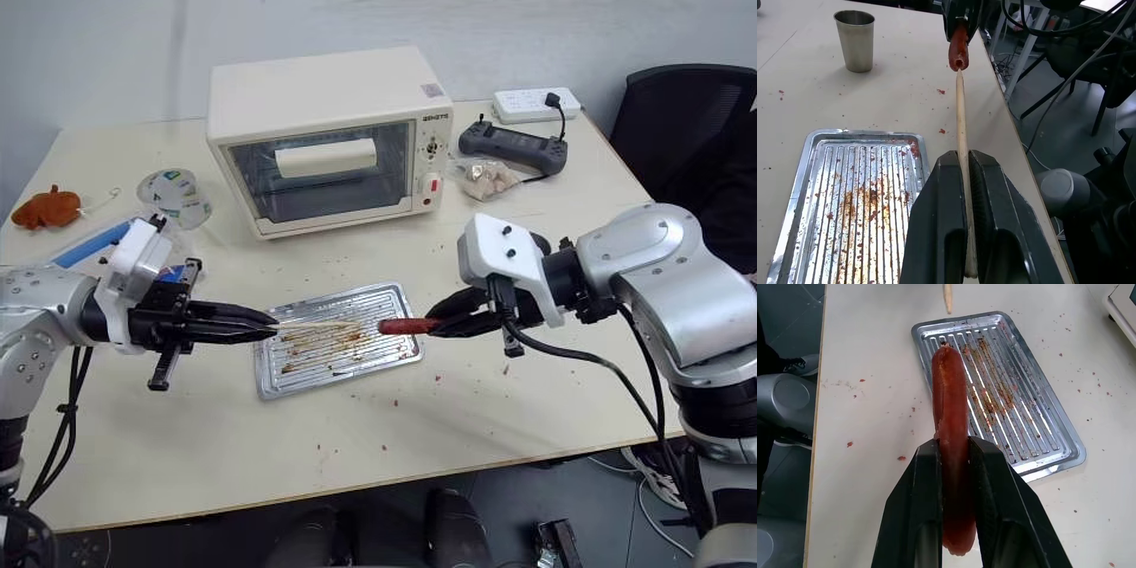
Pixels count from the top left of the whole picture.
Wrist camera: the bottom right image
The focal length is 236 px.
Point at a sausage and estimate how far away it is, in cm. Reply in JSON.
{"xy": [952, 461], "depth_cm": 8.7}
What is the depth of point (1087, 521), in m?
0.22
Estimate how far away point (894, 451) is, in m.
0.24
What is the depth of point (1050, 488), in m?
0.23
